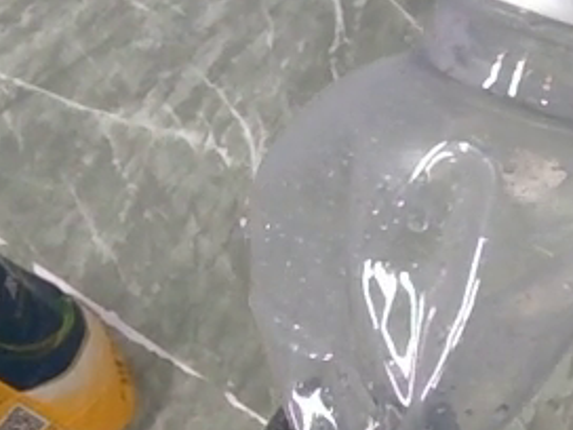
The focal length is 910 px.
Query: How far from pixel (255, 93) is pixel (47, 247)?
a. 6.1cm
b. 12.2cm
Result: b. 12.2cm
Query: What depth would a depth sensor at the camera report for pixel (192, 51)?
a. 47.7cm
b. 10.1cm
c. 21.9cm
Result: a. 47.7cm
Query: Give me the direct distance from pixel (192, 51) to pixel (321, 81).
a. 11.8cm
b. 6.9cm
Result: b. 6.9cm
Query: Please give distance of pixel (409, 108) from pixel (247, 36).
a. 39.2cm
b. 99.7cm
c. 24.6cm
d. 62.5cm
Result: a. 39.2cm
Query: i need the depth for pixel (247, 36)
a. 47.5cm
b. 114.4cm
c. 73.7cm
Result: a. 47.5cm
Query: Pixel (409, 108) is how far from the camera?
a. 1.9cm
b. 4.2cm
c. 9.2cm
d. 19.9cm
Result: c. 9.2cm
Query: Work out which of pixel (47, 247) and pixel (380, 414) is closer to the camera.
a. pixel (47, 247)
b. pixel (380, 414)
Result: b. pixel (380, 414)
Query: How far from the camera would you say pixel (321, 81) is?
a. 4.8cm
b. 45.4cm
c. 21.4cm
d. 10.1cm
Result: b. 45.4cm
